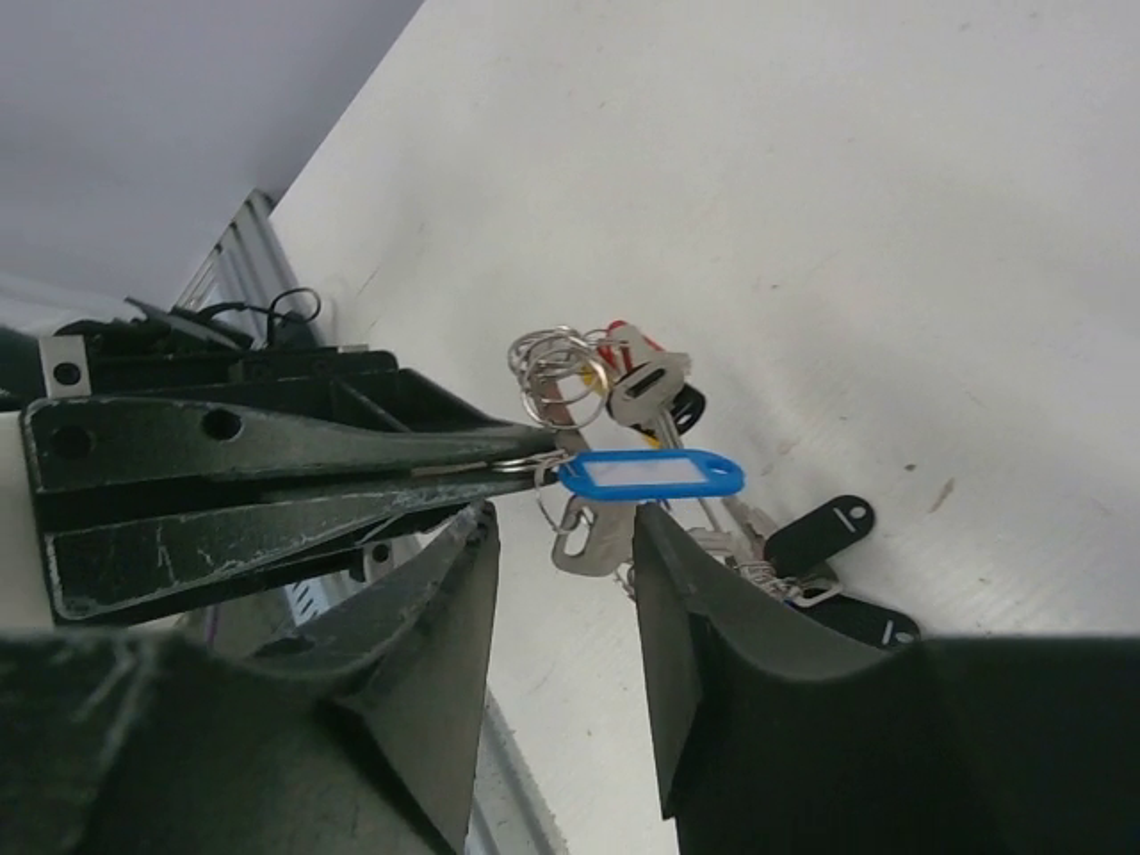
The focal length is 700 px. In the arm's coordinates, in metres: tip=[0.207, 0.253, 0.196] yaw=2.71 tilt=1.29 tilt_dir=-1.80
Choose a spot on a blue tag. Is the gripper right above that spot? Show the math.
Blue tag: pixel (654, 472)
Going straight down, the gripper lands at: (816, 595)
Offset right in the image ≈ 0.008 m (measured in the arm's xy plane; from this camera angle, the point appears left of the landing spot)
Offset up in the image ≈ 0.015 m
Image right, in the arm's axes = (cos(yaw), sin(yaw)) = (cos(2.71), sin(2.71)) = (-0.908, 0.418)
Image up, in the arm's axes = (-sin(yaw), cos(yaw)) = (-0.418, -0.908)
Move = offset right × image right + offset up × image up = 0.008 × (-0.908, 0.418) + 0.015 × (-0.418, -0.908) = (-0.014, -0.010) m
Goal = tip + move = (0.207, 0.253) + (-0.014, -0.010) = (0.193, 0.243) m
Length of the move = √((-0.014)² + (-0.010)²) = 0.017 m
Lined up (within 0.02 m)? 0.017 < 0.02, so yes
